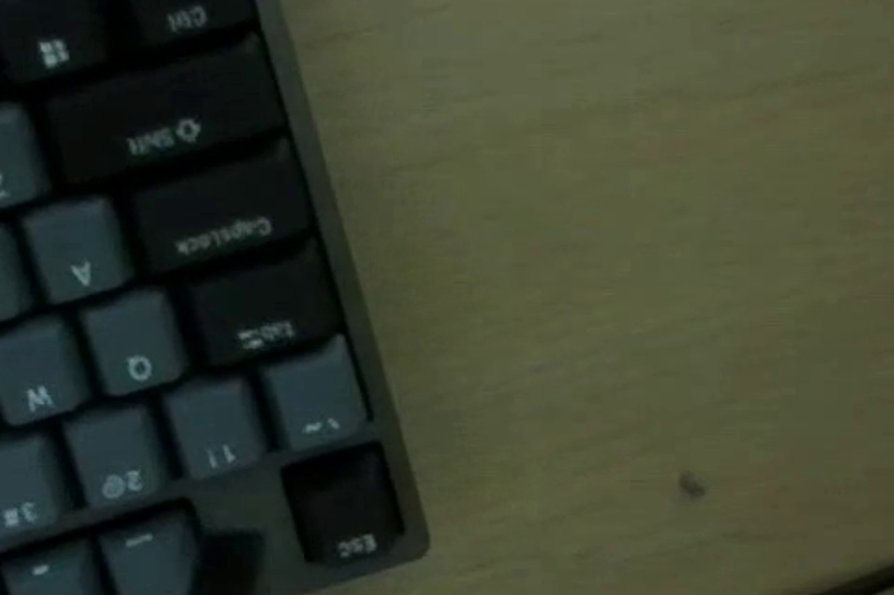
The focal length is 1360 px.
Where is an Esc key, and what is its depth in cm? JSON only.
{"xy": [342, 501], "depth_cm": 26.4}
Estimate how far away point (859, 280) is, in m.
0.304
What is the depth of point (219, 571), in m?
0.145
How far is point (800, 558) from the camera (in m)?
0.322
